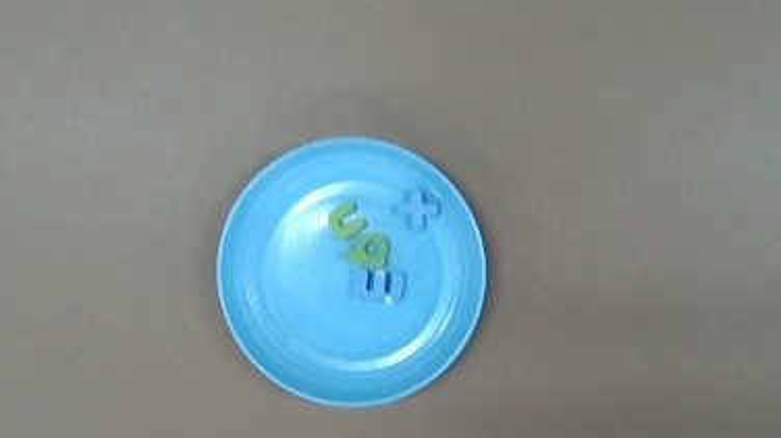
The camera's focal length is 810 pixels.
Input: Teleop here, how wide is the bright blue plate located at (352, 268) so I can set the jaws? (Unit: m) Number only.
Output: 0.199
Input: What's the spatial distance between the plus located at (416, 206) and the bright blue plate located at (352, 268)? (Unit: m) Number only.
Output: 0.068
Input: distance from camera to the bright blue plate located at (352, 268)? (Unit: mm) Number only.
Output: 617
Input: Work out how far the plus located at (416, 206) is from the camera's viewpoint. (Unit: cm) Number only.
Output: 60.6
